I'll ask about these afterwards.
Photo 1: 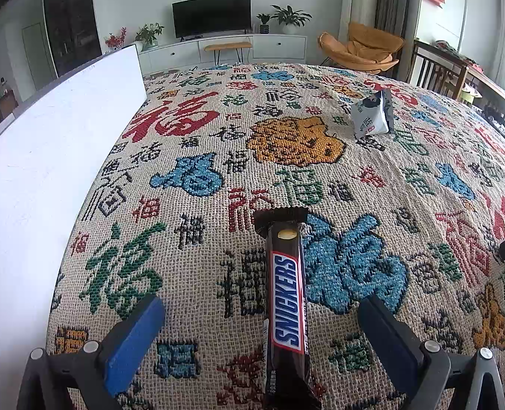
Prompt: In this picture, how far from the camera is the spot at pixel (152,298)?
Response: 96 millimeters

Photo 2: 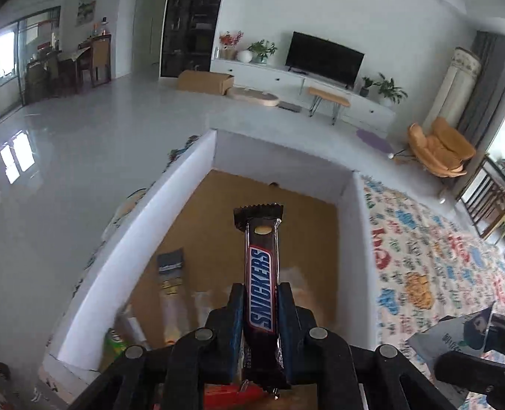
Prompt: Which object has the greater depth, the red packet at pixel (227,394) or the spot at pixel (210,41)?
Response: The spot at pixel (210,41)

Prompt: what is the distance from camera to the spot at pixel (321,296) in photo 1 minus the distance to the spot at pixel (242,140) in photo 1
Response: -97 millimeters

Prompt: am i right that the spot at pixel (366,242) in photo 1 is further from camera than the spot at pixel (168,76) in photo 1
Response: No

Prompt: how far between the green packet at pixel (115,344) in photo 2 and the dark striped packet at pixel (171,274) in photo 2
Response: 132 millimeters

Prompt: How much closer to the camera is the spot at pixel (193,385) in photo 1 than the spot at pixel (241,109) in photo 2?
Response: 2158 millimeters

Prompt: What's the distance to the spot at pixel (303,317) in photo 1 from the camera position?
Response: 85 millimeters

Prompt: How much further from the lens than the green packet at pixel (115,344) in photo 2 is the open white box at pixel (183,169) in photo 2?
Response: 147 millimeters

